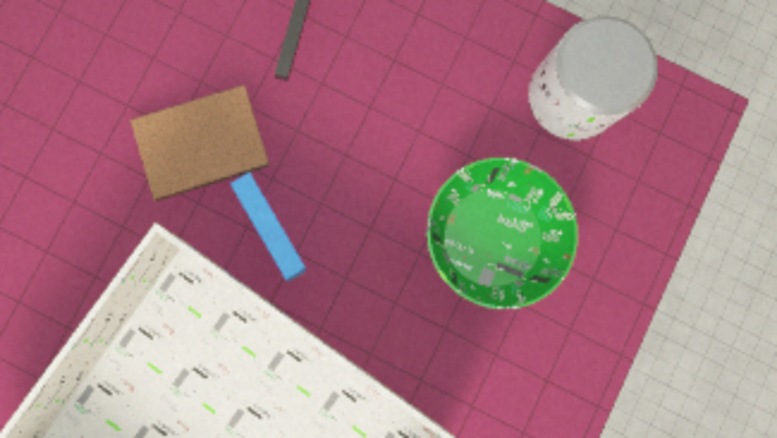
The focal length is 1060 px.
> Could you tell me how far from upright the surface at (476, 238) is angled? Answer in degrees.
about 90°
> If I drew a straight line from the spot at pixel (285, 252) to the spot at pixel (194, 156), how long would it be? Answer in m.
about 0.113 meters
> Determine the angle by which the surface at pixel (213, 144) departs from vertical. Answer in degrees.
about 90°
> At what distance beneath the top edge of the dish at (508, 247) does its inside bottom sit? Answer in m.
about 0.045 meters
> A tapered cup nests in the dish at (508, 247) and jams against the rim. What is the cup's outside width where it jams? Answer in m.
about 0.110 meters
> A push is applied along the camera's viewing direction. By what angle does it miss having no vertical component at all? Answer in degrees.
about 83°
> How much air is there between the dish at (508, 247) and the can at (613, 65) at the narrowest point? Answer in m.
about 0.041 meters
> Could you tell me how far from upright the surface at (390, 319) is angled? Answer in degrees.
about 90°
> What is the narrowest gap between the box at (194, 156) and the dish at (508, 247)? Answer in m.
about 0.134 meters
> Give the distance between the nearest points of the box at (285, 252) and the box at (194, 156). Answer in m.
about 0.008 meters
